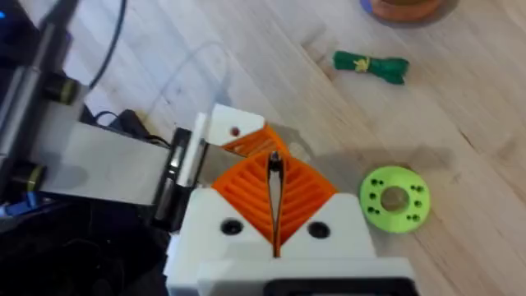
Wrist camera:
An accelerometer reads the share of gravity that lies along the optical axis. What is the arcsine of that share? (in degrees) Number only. 77
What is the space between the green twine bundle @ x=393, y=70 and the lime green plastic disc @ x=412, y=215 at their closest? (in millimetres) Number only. 113
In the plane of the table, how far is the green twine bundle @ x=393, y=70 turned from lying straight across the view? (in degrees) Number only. 11
